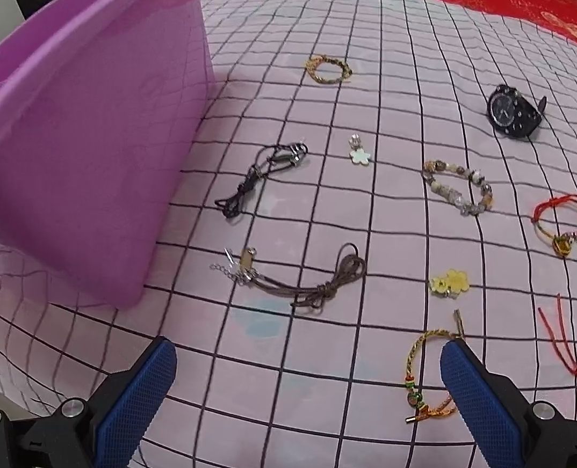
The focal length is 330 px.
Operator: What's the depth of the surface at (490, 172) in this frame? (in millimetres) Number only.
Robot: 276
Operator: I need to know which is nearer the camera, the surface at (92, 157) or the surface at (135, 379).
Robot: surface at (135, 379)
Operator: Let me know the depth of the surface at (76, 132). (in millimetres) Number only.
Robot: 142
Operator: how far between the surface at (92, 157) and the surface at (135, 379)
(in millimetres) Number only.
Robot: 137
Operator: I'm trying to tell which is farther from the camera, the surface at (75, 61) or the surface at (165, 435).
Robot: surface at (165, 435)
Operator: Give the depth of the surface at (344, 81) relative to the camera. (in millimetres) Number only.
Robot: 361
